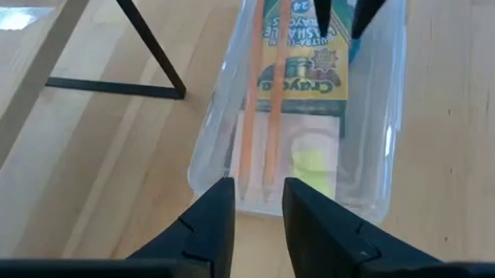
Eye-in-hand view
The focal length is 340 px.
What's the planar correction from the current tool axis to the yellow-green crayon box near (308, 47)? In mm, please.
Move 52 mm right and 33 mm up.
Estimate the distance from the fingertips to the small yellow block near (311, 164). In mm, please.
Distance is 141 mm.
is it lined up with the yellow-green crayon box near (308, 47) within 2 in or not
no
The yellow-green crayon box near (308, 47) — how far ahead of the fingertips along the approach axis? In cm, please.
I'd say 17.5 cm.
